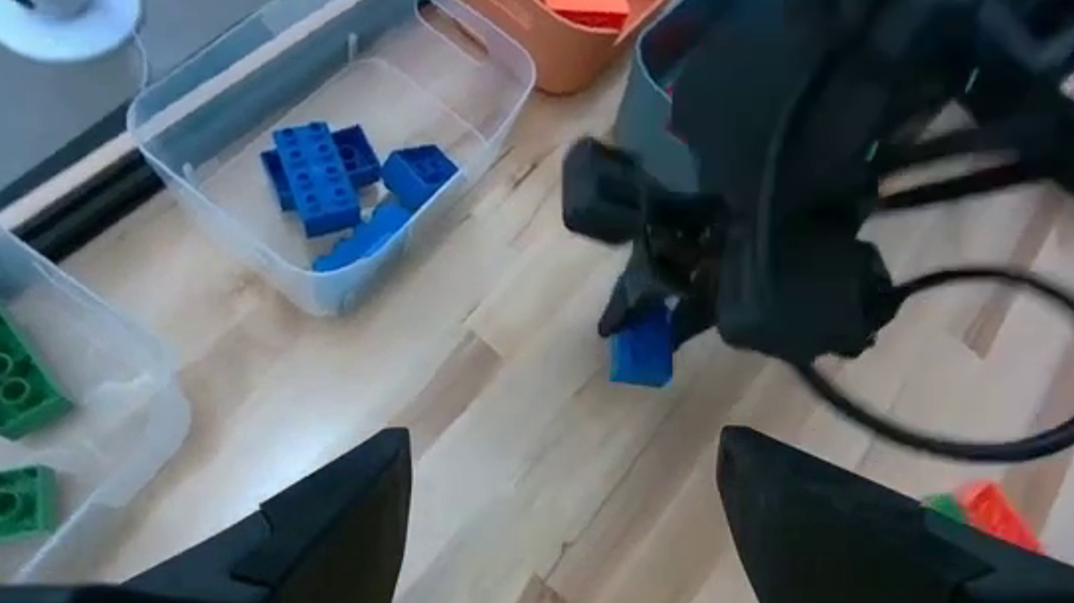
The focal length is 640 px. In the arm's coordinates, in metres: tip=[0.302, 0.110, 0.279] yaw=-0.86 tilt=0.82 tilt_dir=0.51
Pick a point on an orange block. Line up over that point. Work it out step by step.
Orange block: pixel (984, 501)
Spot straight below the gripper: (421, 594)
Gap right in the image ≈ 0.359 m
Gap up in the image ≈ 0.059 m
Image right, in the arm's axes = (cos(yaw), sin(yaw)) = (cos(-0.86), sin(-0.86)) = (0.652, -0.758)
Image up, in the arm's axes = (-sin(yaw), cos(yaw)) = (0.758, 0.652)
Move = gap right · image right + gap up · image up = 0.359 · (0.652, -0.758) + 0.059 · (0.758, 0.652) = (0.279, -0.234) m
Goal = tip + move = (0.302, 0.110) + (0.279, -0.234) = (0.581, -0.124) m
Length of the move = √(0.279² + (-0.234)²) = 0.364 m
Lined up before moving (within 0.02 m)? 0.364 ≥ 0.02, so no
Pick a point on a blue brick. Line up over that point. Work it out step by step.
Blue brick: pixel (325, 194)
Spot straight below the gripper: (421, 594)
Gap right in the image ≈ -0.072 m
Gap up in the image ≈ 0.203 m
Image right, in the arm's axes = (cos(yaw), sin(yaw)) = (cos(-0.86), sin(-0.86)) = (0.652, -0.758)
Image up, in the arm's axes = (-sin(yaw), cos(yaw)) = (0.758, 0.652)
Move = gap right · image right + gap up · image up = -0.072 · (0.652, -0.758) + 0.203 · (0.758, 0.652) = (0.107, 0.187) m
Goal = tip + move = (0.302, 0.110) + (0.107, 0.187) = (0.409, 0.297) m
Length of the move = √(0.107² + 0.187²) = 0.215 m
Lined up before moving (within 0.02 m)? 0.215 ≥ 0.02, so no
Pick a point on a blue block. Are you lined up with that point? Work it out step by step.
Blue block: pixel (416, 172)
Spot straight below the gripper: (421, 594)
Gap right in the image ≈ -0.022 m
Gap up in the image ≈ 0.239 m
Image right, in the arm's axes = (cos(yaw), sin(yaw)) = (cos(-0.86), sin(-0.86)) = (0.652, -0.758)
Image up, in the arm's axes = (-sin(yaw), cos(yaw)) = (0.758, 0.652)
Move = gap right · image right + gap up · image up = -0.022 · (0.652, -0.758) + 0.239 · (0.758, 0.652) = (0.167, 0.173) m
Goal = tip + move = (0.302, 0.110) + (0.167, 0.173) = (0.469, 0.283) m
Length of the move = √(0.167² + 0.173²) = 0.240 m
Lined up (within 0.02 m)? 0.240 ≥ 0.02, so no
